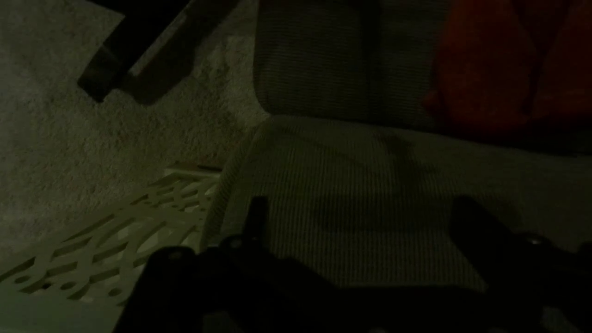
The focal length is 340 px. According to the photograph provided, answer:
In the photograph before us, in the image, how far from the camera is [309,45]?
22.21 inches

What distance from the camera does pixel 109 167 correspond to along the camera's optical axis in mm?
1064

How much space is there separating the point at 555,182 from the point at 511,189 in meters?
0.062

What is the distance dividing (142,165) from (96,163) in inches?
5.72

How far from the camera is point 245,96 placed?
1.002m

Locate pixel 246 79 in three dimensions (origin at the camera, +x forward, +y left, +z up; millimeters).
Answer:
(990, 150, 260)

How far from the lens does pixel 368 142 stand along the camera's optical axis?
0.464 meters

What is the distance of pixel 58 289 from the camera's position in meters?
0.401

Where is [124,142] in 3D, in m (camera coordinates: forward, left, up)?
(1.045, 0.535, 0.080)

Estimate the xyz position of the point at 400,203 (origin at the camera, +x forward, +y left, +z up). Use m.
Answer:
(0.377, -0.114, -0.039)

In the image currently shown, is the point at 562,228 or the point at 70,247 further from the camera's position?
the point at 70,247

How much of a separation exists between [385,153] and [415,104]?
0.183 m

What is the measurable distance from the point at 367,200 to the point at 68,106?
1028mm

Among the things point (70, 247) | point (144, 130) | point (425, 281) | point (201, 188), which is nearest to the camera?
point (425, 281)

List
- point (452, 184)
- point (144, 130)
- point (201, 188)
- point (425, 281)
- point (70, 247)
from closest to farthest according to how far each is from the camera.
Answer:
1. point (425, 281)
2. point (452, 184)
3. point (70, 247)
4. point (201, 188)
5. point (144, 130)

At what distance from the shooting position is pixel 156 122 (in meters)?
1.029

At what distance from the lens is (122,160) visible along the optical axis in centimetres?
105.8

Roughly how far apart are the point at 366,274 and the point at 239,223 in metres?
0.151

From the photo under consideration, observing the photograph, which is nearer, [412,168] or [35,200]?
[412,168]

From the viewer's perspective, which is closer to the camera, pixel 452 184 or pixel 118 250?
pixel 452 184

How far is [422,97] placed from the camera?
0.571 meters

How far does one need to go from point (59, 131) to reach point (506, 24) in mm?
1175

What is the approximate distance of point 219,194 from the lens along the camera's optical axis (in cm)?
45.5
